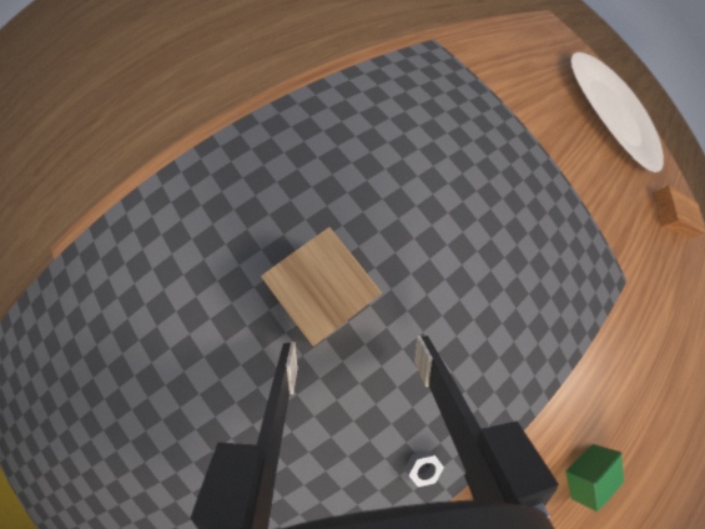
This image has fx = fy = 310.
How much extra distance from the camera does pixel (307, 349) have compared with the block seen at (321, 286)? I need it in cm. 3.1 cm
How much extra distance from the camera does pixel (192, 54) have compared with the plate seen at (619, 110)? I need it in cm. 77.9 cm
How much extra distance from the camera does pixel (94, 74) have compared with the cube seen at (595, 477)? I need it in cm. 84.5 cm
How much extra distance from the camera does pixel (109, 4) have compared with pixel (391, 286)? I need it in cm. 94.9 cm
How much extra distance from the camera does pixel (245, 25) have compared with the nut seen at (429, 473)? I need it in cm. 97.9 cm
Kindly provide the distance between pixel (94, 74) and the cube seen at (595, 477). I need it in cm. 204.1 cm
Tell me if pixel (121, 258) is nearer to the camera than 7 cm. no
